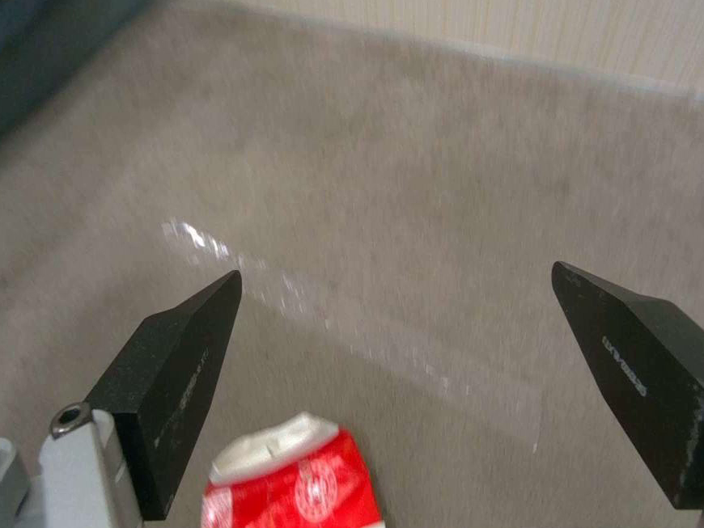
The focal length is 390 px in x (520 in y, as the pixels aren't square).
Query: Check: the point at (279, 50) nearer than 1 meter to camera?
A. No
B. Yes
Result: B. Yes
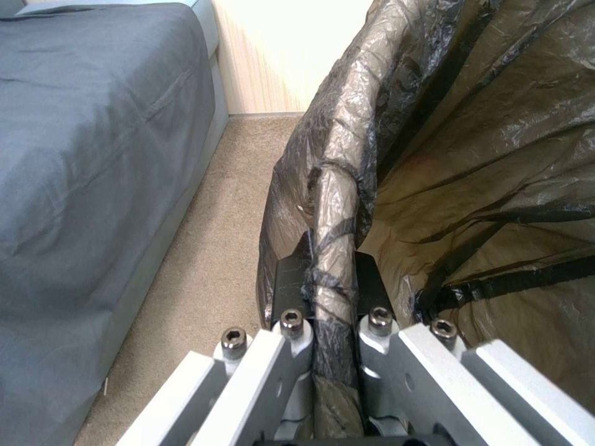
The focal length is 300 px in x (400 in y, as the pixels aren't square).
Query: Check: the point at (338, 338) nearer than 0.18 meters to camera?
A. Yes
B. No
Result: A. Yes
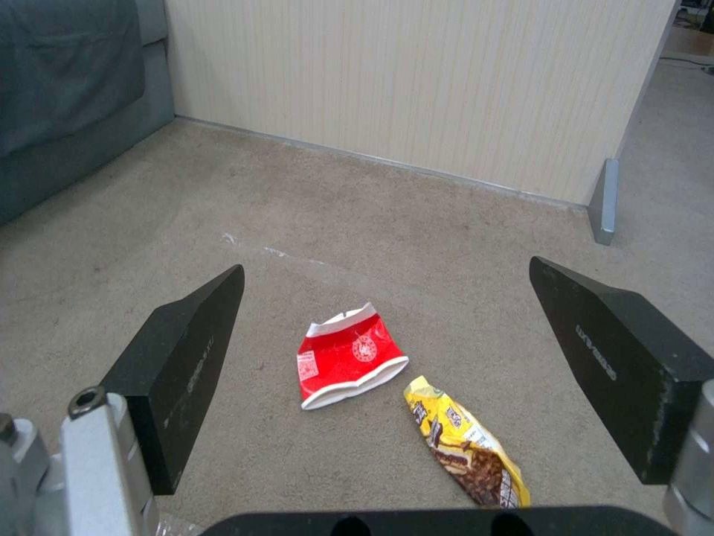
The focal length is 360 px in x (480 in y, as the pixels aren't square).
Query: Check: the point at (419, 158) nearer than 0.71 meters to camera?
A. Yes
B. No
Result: B. No
